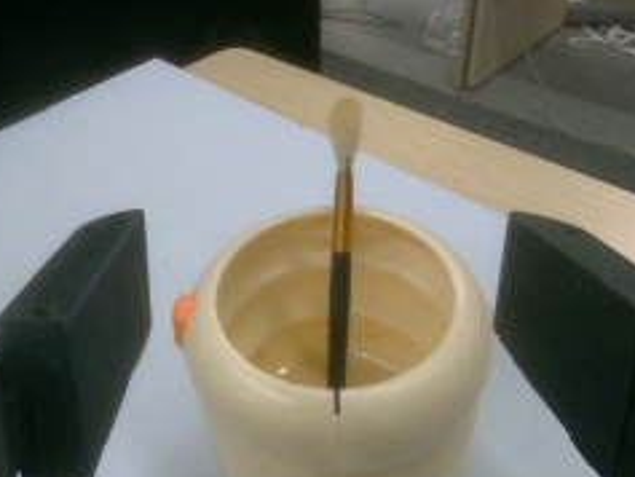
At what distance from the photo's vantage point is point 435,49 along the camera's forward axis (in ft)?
6.700

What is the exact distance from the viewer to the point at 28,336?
0.216ft

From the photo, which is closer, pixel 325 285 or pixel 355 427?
pixel 355 427

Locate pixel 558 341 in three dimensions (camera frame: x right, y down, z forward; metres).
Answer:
(0.035, 0.015, 0.089)

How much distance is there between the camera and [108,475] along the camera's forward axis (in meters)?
0.254

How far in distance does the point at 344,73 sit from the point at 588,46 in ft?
2.715

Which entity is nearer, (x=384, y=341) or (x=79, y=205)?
(x=384, y=341)

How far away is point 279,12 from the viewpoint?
1.240m

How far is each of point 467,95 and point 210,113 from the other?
1484 millimetres

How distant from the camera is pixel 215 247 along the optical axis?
1.168ft

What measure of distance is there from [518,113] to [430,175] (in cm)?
141.7

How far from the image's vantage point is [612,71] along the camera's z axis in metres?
1.890

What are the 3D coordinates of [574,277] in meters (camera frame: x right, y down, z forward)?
(0.036, 0.005, 0.085)

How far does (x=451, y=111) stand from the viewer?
1.742 m

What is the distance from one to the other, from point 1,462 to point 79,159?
16.48 inches

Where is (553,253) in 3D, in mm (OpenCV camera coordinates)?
(35, 2, 90)

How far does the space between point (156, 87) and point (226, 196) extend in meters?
0.178

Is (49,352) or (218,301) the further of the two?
(218,301)

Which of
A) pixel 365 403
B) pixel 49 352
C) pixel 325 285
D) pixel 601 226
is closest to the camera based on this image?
pixel 49 352

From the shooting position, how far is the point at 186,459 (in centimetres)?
25.9

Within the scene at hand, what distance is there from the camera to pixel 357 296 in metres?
0.251

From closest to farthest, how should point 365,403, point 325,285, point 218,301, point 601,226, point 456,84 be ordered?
point 365,403, point 218,301, point 325,285, point 601,226, point 456,84

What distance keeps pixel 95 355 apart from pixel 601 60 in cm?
217.8
